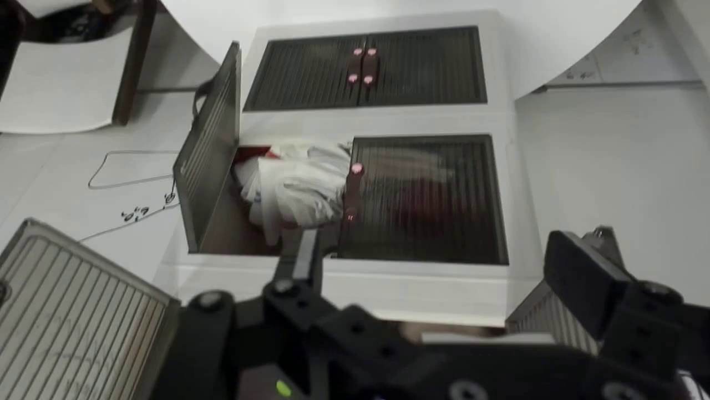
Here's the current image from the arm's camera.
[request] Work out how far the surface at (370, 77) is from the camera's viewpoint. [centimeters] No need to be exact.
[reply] 67 cm
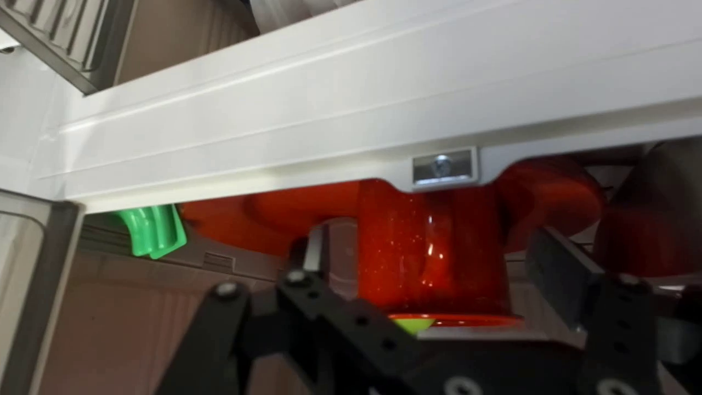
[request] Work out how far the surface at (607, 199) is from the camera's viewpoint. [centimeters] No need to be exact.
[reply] 21 cm
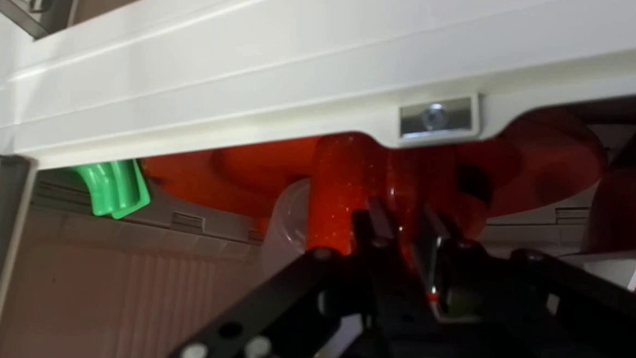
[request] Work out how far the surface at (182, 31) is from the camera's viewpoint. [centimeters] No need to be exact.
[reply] 15 cm
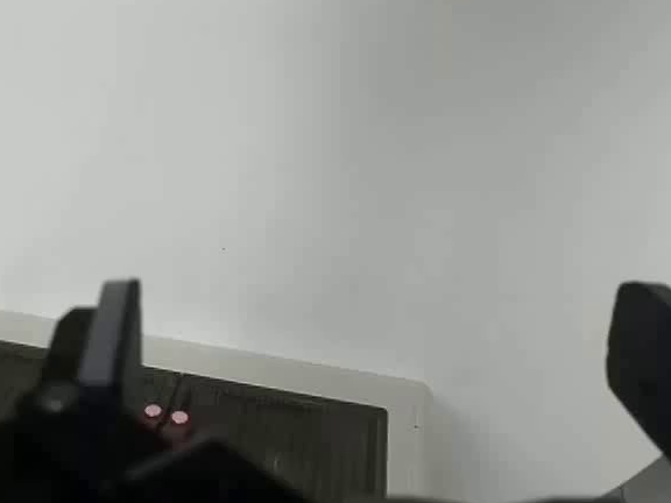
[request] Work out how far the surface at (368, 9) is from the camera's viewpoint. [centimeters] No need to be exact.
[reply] 68 cm
